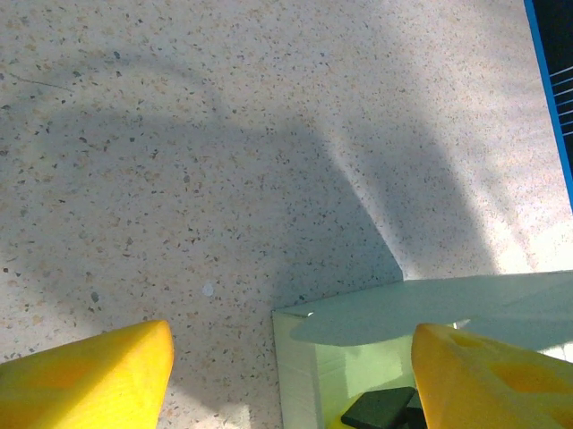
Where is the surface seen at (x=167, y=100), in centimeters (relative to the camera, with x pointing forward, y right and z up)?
(22.1, -7.6, 7.2)

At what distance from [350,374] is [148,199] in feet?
0.601

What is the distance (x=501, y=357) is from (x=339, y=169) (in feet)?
0.780

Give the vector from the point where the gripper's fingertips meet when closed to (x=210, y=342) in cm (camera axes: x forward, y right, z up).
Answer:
(12.3, -4.8, -4.6)

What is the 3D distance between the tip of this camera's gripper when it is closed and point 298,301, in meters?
0.166

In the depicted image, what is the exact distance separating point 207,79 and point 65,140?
98mm

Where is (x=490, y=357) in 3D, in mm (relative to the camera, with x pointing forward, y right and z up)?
(69, 41, -29)

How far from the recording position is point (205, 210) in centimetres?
22.6

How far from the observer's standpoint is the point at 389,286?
0.970ft

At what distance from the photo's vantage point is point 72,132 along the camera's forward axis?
0.189 metres

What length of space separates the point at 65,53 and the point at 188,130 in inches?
3.04

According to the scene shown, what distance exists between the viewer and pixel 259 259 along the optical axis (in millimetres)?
243

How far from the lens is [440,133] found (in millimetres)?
392

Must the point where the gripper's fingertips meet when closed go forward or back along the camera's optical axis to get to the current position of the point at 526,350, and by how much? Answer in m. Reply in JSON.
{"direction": "back", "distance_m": 0.022}

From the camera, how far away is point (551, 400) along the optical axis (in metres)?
0.056

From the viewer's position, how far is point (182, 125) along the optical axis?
225 millimetres

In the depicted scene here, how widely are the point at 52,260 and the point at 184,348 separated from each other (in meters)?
0.087

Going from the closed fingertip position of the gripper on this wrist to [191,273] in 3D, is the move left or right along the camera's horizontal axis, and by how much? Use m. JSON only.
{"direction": "left", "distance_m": 0.060}

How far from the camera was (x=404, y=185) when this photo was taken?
1.125 feet

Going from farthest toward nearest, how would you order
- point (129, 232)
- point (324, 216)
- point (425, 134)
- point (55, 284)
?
point (425, 134) > point (324, 216) > point (129, 232) > point (55, 284)

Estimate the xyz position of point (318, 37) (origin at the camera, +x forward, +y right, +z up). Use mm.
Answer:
(303, 28, 154)

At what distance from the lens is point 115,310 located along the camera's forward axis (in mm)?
190

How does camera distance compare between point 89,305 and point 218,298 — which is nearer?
point 89,305

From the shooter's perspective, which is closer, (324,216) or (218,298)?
(218,298)

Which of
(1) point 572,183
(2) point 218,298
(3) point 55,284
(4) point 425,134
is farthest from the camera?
(1) point 572,183

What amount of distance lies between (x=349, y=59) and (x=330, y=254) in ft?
0.600

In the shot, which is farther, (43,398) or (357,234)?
(357,234)
